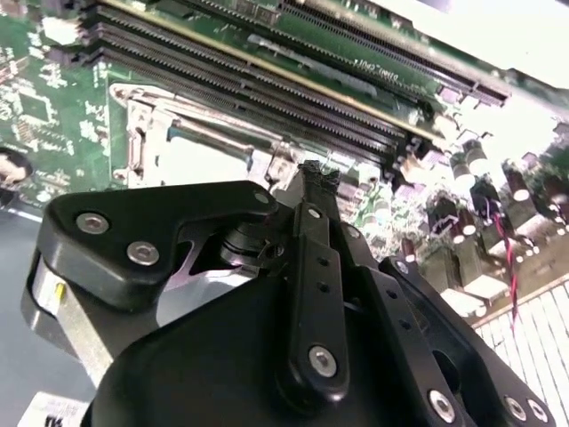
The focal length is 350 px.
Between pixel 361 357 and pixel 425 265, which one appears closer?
pixel 361 357

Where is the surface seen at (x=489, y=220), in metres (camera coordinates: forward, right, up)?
(0.156, 0.092, -0.004)

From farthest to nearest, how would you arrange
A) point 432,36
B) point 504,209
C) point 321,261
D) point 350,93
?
point 504,209
point 350,93
point 321,261
point 432,36

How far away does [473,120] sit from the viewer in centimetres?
14.4

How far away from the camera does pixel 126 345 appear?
0.215ft

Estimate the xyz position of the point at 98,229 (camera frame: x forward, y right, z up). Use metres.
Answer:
(0.072, -0.038, -0.004)

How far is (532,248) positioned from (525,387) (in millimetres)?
108

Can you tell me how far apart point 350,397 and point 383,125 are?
0.367 feet

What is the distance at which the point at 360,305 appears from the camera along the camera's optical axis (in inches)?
3.62

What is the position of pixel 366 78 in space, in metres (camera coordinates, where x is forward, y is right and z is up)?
(0.138, 0.033, 0.052)

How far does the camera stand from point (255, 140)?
16.6 centimetres

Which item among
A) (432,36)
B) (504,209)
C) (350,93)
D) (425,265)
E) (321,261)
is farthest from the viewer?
(425,265)

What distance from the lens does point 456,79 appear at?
0.124m

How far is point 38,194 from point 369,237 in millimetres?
213

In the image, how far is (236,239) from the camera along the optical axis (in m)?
0.110

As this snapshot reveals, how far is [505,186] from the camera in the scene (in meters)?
0.164

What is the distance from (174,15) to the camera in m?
0.109

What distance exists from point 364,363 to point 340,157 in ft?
0.362

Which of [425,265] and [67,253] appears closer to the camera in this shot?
[67,253]

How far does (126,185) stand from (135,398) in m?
0.175

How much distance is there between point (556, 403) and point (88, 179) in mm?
255

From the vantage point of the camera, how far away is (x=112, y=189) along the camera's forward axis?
0.689 ft
